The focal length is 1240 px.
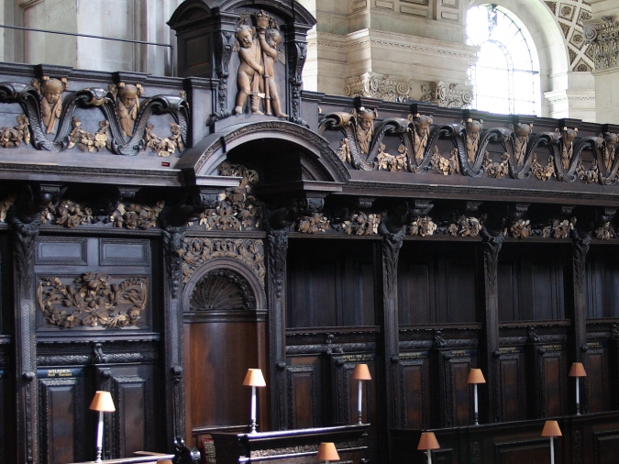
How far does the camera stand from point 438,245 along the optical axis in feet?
43.3

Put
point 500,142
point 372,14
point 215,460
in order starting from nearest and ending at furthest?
point 215,460
point 500,142
point 372,14

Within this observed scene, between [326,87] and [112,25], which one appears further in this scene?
[326,87]

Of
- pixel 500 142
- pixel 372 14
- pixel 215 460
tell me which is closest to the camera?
pixel 215 460

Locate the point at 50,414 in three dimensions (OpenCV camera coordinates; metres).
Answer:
(-2.03, 1.45, 10.07)

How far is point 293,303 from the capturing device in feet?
40.4

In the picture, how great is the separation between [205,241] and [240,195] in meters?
0.53

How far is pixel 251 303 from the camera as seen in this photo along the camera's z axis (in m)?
11.2

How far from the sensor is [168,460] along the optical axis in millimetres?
8167

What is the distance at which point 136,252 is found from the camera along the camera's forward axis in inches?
414

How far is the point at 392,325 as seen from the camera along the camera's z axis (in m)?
12.2

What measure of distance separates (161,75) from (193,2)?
66 cm

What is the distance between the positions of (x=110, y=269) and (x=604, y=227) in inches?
244

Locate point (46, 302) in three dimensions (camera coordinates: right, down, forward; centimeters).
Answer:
(-206, 56, 1008)

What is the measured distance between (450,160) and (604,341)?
3711 mm

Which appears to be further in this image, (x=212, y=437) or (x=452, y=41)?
(x=452, y=41)

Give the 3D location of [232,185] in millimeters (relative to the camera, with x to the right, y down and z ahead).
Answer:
(-614, -373, 10195)

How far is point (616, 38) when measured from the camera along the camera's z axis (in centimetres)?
1766

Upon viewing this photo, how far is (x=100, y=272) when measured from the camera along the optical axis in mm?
10311

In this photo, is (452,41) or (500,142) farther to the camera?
(452,41)

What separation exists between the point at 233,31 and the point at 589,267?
20.4 ft

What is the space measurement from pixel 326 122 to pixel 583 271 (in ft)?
14.2

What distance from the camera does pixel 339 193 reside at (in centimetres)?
1119
